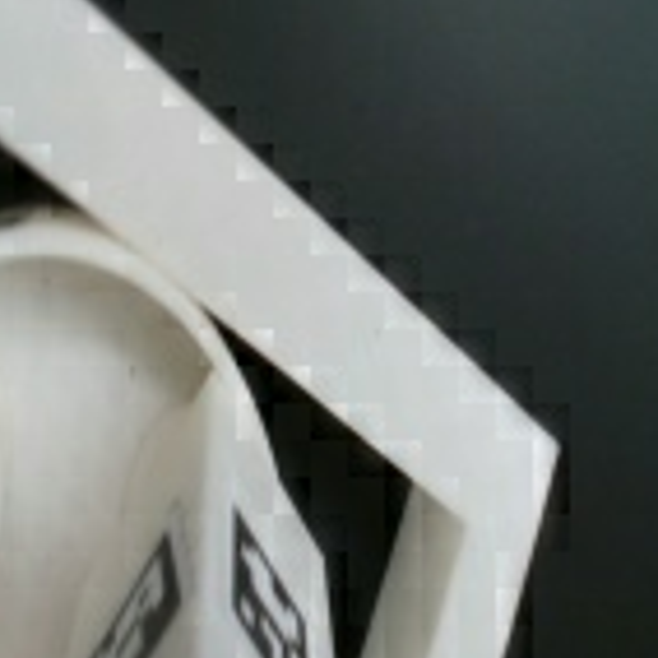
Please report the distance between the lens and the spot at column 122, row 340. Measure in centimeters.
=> I'd say 16.5 centimeters.
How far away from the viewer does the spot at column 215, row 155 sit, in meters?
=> 0.147 meters, roughly.
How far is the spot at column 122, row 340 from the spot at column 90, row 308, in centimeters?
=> It comes to 0.8 centimeters.
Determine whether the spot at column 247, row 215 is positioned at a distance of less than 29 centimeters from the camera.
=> Yes.
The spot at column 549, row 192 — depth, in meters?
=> Maybe 0.207 meters.
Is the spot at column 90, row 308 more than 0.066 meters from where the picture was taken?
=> Yes.
